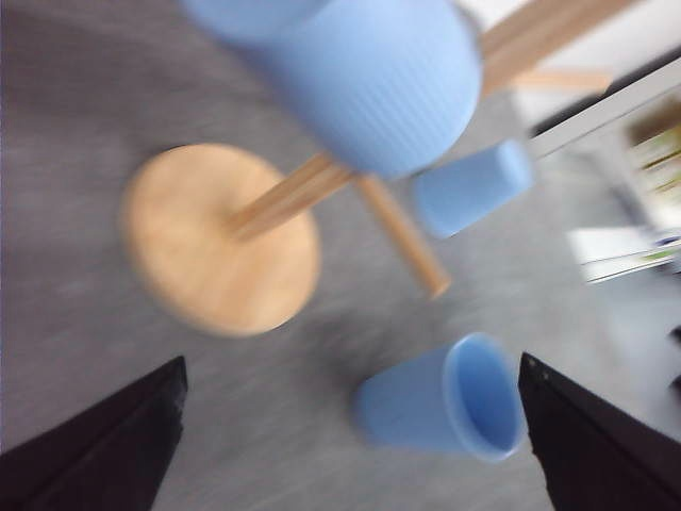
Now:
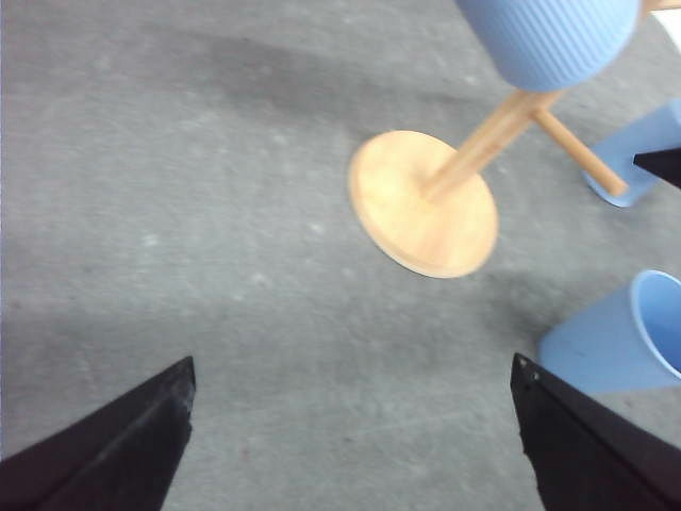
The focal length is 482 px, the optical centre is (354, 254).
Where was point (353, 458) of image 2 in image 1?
out of view
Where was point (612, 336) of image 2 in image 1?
[426, 407]
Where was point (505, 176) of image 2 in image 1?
[328, 197]
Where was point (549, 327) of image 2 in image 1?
[366, 376]
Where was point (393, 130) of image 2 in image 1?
[191, 142]
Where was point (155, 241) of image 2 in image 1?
out of view
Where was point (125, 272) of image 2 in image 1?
out of view
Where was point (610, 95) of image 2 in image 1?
hidden
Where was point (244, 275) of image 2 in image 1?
out of view
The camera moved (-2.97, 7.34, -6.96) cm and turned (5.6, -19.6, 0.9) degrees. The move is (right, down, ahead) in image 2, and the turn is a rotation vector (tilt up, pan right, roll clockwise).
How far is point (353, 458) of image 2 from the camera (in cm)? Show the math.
Same point in image 1: out of view, so can't triangulate
Depth by eye ≈ 32.0 cm
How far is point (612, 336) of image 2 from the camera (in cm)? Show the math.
Same point in image 1: (426, 407)
Lens distortion: small
Corrected for the turn = (426, 407) rotated by (-5.6, 19.6, -0.9) degrees = (622, 482)
Shift in y = 482 − 336 = 146 px
Pixels from centre = 482 − 254 = 228 px
Depth = (focal length × move down − pixels from centre × move ahead) ÷ shift = (482 × 7.34 − 228 × (-6.96)) ÷ 146 = (3537.88 − (-1586.88)) ÷ 146 = 5124.76 ÷ 146 = 35.1 cm
